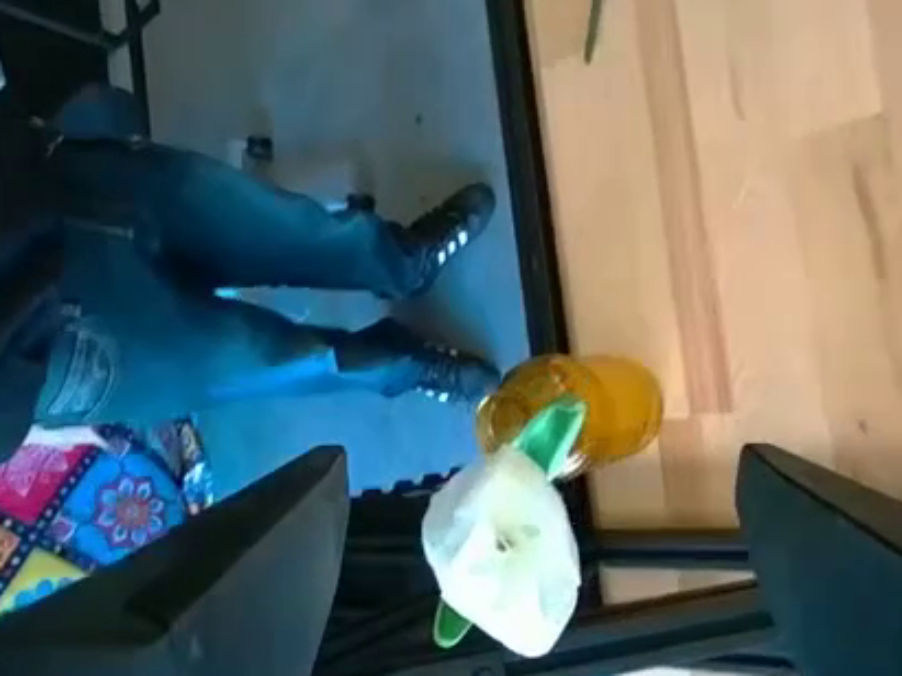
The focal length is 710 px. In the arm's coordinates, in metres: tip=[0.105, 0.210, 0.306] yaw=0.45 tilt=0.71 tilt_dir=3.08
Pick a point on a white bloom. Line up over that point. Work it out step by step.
White bloom: at (503, 554)
Where the gripper would land: (871, 371)
Offset right in the picture ≈ -0.027 m
Offset up in the picture ≈ -0.025 m
Picture right, in the arm's axes = (cos(yaw), sin(yaw)) = (cos(0.45), sin(0.45)) = (0.900, 0.435)
Picture up, in the arm's axes = (-sin(yaw), cos(yaw)) = (-0.435, 0.900)
Move = offset right × picture right + offset up × picture up = -0.027 × (0.900, 0.435) + (-0.025) × (-0.435, 0.900) = (-0.013, -0.034) m
New position = tip + move = (0.105, 0.210) + (-0.013, -0.034) = (0.092, 0.176) m
Length of the move = √((-0.013)² + (-0.034)²) = 0.036 m
Lined up already (within 0.02 m)? 0.036 ≥ 0.02, so no
